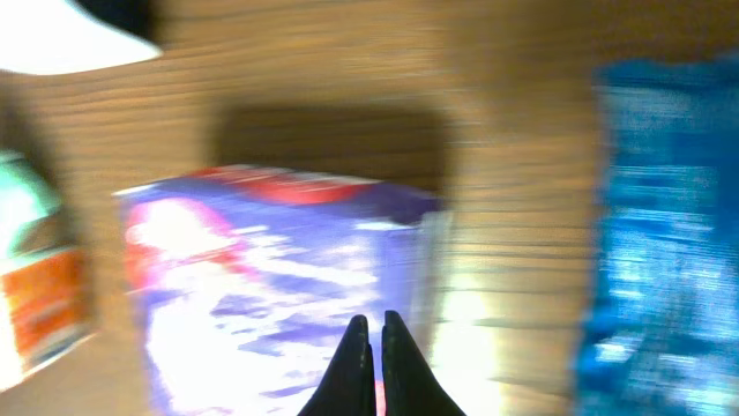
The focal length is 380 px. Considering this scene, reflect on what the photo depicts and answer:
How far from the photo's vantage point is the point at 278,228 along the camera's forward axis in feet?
0.45

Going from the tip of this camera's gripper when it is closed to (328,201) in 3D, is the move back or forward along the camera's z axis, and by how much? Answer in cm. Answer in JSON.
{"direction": "forward", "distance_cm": 4.0}

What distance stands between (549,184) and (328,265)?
9.7 centimetres

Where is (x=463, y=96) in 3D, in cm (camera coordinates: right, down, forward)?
(4.1, -4.6, 15.7)

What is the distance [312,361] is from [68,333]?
0.21 m

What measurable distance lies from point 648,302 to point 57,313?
332mm

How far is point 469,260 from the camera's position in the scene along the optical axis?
174 mm

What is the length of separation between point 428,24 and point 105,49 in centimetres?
15.9

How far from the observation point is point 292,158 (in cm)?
18.9

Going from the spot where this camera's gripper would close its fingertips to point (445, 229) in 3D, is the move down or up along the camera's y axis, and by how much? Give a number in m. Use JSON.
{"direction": "up", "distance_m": 0.024}

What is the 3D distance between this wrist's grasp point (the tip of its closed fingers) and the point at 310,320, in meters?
0.05

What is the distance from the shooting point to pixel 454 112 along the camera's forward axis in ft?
0.53

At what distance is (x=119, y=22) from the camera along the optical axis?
0.17 m

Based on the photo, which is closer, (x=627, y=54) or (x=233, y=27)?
(x=627, y=54)

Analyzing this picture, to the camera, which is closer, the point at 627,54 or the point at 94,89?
the point at 627,54

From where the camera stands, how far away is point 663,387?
161 mm

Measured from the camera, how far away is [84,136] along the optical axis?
0.747 ft

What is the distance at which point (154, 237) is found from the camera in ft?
0.49

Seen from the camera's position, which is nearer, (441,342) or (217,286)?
(217,286)

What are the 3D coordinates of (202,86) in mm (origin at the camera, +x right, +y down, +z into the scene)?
(-85, -63, 194)

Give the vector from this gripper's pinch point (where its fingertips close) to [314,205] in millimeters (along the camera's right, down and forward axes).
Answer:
(-18, -35, 39)

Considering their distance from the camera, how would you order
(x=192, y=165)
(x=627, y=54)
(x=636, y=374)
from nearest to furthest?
(x=627, y=54)
(x=636, y=374)
(x=192, y=165)

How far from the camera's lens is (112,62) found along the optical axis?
204mm

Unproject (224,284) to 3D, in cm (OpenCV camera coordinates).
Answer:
(-5.6, 3.1, 14.8)

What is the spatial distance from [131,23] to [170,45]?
2.0cm

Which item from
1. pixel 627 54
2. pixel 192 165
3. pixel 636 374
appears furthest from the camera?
pixel 192 165

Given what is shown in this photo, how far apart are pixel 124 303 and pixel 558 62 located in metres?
0.29
